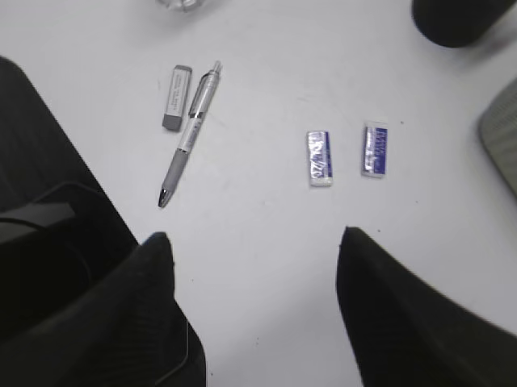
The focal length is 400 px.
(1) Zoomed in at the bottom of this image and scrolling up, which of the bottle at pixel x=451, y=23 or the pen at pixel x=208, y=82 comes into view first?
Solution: the pen
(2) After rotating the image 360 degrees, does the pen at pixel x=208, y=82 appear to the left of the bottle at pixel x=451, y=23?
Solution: yes
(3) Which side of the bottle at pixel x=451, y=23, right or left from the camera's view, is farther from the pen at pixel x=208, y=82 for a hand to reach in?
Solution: right
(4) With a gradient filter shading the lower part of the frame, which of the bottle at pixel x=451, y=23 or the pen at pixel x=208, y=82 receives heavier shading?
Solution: the pen
